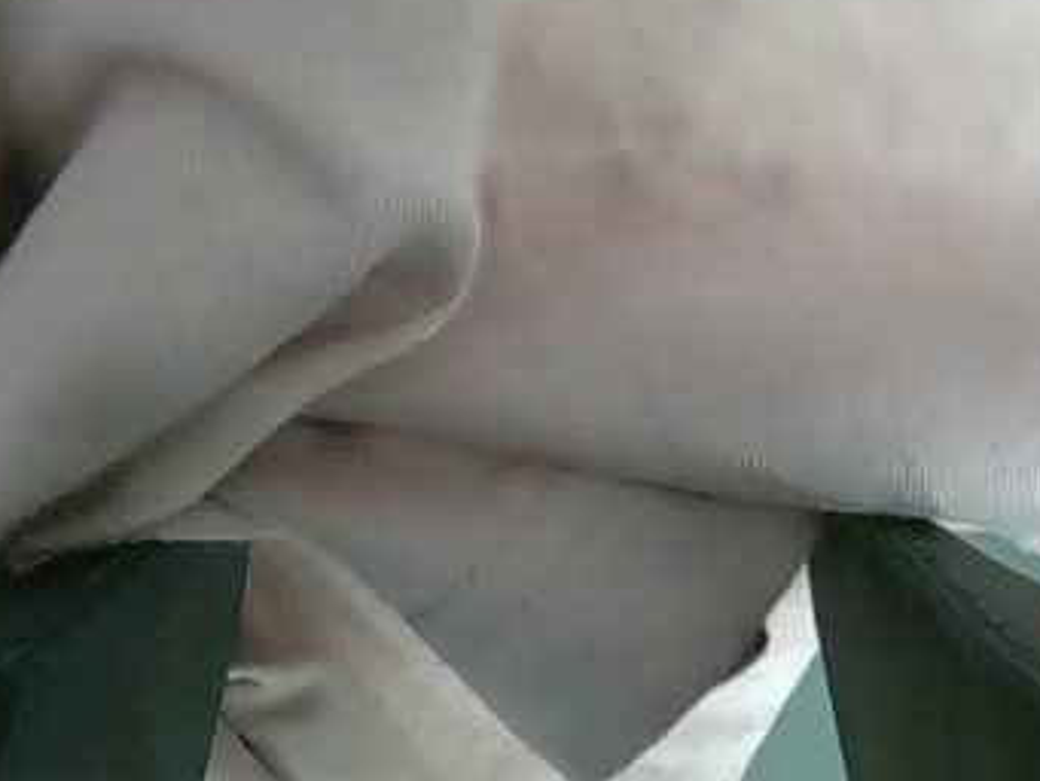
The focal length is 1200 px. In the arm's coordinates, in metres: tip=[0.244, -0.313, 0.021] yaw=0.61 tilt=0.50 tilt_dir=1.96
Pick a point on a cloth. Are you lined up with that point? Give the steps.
Cloth: at (492, 117)
Spot straight below the gripper: (520, 500)
Error right in the image: about -0.004 m
Error up in the image: about 0.050 m
Image right, in the arm's axes = (cos(yaw), sin(yaw)) = (cos(0.61), sin(0.61)) = (0.820, 0.573)
Image up, in the arm's axes = (-sin(yaw), cos(yaw)) = (-0.573, 0.820)
Move = error right * image right + error up * image up = -0.004 * (0.820, 0.573) + 0.050 * (-0.573, 0.820) = (-0.032, 0.039) m
Target = tip + move = (0.244, -0.313) + (-0.032, 0.039) = (0.212, -0.274) m
Distance to move = sqrt((-0.032)^2 + 0.039^2) = 0.050 m
Lined up (within 0.02 m)? 0.050 >= 0.02, so no
